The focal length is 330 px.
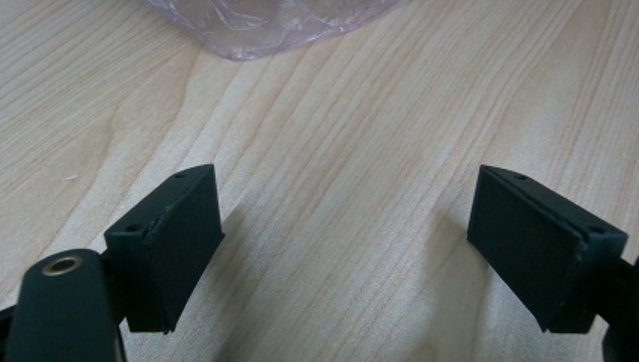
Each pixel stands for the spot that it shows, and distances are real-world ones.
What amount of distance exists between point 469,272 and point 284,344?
0.189ft

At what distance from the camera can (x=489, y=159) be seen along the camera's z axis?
11.4 centimetres

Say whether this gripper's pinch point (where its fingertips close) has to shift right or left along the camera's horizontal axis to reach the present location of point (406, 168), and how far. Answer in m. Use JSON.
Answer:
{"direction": "right", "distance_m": 0.020}

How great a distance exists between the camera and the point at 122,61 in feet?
0.44

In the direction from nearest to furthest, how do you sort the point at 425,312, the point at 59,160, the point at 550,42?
1. the point at 425,312
2. the point at 59,160
3. the point at 550,42

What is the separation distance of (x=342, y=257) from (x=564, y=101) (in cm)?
10.6

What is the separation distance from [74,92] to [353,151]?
0.11 meters

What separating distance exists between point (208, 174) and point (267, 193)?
0.085 feet

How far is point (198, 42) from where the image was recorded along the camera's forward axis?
13.8 cm

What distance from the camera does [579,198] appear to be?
0.354ft

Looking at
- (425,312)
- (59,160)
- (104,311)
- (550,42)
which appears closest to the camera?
(104,311)

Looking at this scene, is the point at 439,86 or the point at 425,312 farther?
the point at 439,86

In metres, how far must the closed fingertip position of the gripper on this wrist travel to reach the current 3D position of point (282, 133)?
0.03

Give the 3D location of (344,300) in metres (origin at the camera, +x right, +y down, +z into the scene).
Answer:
(0.007, 0.034, 0.093)

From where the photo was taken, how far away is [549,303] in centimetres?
6.2

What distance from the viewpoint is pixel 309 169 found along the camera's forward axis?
0.11 m

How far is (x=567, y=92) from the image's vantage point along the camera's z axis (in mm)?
127

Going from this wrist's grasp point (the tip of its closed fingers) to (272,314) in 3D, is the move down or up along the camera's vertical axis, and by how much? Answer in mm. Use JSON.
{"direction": "down", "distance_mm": 30}

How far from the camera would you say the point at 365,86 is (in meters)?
0.13

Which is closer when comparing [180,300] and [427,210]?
[180,300]

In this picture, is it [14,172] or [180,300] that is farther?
[14,172]

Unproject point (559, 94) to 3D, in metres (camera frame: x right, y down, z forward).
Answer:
(0.094, -0.034, 0.127)

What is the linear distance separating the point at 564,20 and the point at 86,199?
20.6cm

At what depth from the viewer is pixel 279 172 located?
11.1 centimetres

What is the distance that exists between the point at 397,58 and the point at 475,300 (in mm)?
95

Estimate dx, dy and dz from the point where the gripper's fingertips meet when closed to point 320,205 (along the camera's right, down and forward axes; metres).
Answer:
(-0.009, 0.000, -0.007)

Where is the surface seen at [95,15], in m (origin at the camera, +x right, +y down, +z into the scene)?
(-0.100, -0.074, 0.145)
